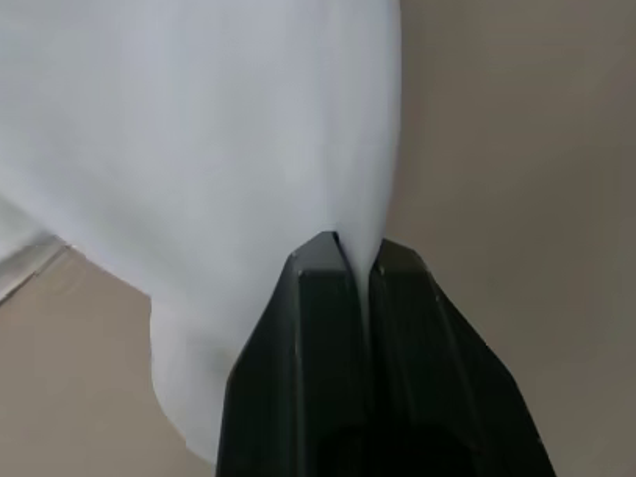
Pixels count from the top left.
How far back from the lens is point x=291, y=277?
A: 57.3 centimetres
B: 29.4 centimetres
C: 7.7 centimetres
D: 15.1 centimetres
C
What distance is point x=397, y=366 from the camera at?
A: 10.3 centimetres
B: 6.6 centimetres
B
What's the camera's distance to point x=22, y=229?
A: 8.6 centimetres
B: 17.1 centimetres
B
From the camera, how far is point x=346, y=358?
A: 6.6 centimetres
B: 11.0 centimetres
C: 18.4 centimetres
A
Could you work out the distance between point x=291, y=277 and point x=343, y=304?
0.9 centimetres
